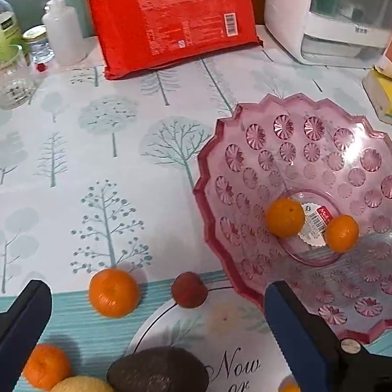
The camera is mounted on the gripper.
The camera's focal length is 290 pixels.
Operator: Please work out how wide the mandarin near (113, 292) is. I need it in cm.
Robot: The estimated width of the mandarin near (113, 292) is 4.7cm.
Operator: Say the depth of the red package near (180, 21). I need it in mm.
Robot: In this image, the depth of the red package near (180, 21) is roughly 382mm.
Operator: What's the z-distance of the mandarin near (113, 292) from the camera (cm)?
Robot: The mandarin near (113, 292) lies at roughly 23.9cm from the camera.
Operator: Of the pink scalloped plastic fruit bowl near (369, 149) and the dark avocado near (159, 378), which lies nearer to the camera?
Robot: When the pink scalloped plastic fruit bowl near (369, 149) and the dark avocado near (159, 378) are compared by distance to the camera, the closer is the dark avocado.
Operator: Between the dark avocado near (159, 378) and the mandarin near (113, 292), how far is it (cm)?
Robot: As the crow flies, the mandarin near (113, 292) to the dark avocado near (159, 378) is 8.2cm.
